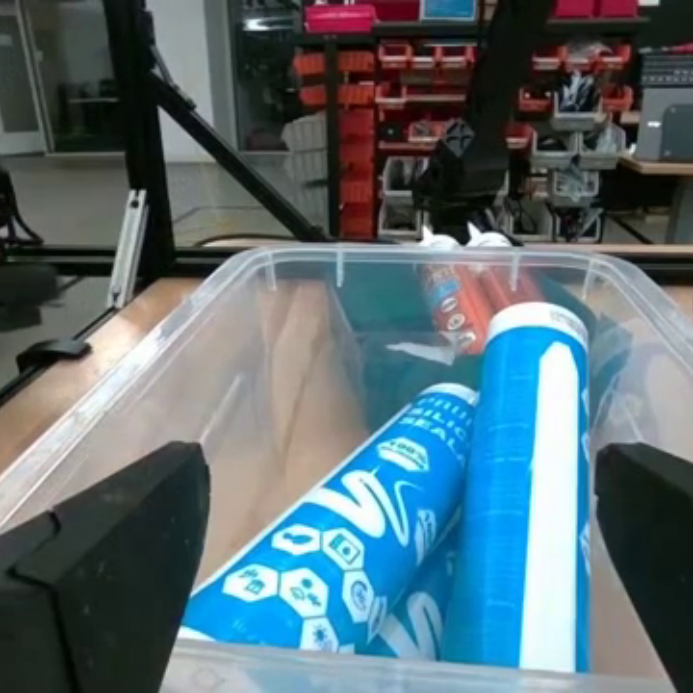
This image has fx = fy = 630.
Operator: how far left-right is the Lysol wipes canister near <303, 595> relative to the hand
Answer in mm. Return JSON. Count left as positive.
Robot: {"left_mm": 20}
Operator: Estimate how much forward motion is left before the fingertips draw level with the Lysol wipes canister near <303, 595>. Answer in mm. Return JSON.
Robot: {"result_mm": 33}
